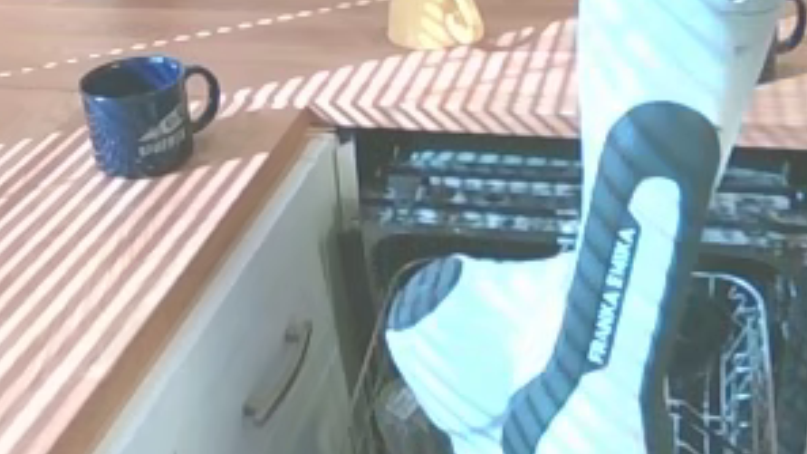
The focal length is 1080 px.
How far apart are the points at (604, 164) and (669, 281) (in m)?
0.072
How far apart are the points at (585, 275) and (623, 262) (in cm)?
2.3
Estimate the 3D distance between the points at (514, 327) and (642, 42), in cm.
23.3
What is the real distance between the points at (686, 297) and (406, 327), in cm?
19.7
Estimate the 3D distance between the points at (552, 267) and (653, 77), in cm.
19.2
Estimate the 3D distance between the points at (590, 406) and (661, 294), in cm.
7.6
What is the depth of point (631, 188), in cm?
57.1
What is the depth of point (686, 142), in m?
0.562
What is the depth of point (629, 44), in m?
0.582
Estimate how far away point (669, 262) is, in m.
0.578
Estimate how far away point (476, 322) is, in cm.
70.3
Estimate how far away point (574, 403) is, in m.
0.602
